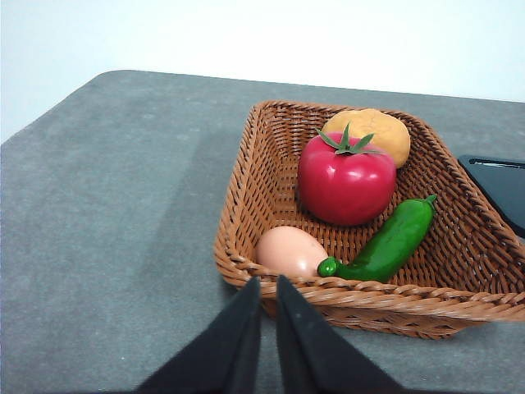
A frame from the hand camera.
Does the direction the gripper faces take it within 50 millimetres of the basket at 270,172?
yes
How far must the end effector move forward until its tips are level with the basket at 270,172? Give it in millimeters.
246
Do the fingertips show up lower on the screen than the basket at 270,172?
yes
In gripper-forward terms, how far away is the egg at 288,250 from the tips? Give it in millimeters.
109
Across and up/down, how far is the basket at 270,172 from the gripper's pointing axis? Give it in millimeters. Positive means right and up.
1, -34
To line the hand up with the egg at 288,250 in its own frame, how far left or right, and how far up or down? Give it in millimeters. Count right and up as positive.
12, -46
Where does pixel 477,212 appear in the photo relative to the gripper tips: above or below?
above
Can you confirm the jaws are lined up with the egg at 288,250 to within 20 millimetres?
no
